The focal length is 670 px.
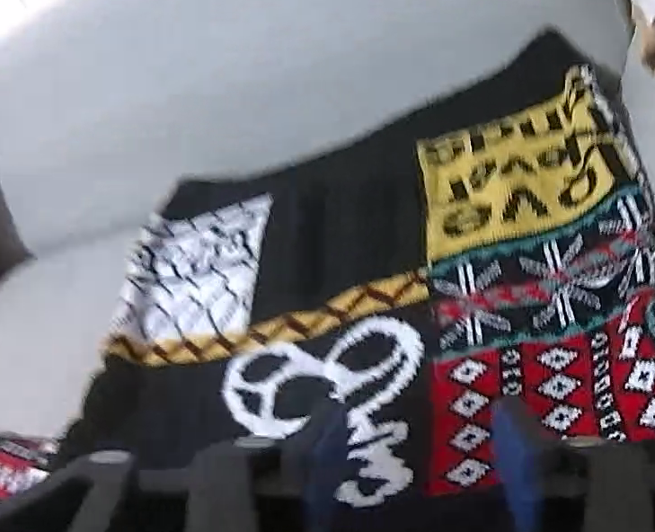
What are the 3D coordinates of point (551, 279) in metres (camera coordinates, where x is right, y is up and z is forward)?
(0.135, -0.008, 0.390)

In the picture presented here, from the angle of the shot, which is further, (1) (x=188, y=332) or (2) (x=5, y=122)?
(2) (x=5, y=122)

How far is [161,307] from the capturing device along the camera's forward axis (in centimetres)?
57.5

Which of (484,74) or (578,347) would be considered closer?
(578,347)

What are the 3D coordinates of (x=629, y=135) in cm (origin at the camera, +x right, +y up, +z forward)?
(20.3, 9.0, 41.6)

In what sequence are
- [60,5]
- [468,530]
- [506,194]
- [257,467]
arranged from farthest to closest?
1. [60,5]
2. [506,194]
3. [468,530]
4. [257,467]

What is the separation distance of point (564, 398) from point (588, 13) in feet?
0.981

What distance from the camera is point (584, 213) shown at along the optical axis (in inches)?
15.72

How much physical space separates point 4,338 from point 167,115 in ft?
1.078

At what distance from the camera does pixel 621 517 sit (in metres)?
0.068

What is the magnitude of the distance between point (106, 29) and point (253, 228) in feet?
0.920

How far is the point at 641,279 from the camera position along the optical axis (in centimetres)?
34.4

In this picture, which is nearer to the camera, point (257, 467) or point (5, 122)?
point (257, 467)

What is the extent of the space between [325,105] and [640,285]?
0.339m

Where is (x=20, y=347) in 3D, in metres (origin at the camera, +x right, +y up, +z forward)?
(-0.347, -0.088, 0.693)

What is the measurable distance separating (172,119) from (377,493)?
0.451 metres

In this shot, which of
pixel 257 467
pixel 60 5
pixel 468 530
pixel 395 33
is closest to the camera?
pixel 257 467

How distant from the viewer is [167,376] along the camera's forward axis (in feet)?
1.712

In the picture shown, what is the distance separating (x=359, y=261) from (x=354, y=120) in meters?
0.165

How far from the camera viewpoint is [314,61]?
571 millimetres

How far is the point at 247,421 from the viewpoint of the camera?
44.7 centimetres

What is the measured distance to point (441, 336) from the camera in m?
0.405

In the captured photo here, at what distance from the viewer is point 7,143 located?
77.9 centimetres
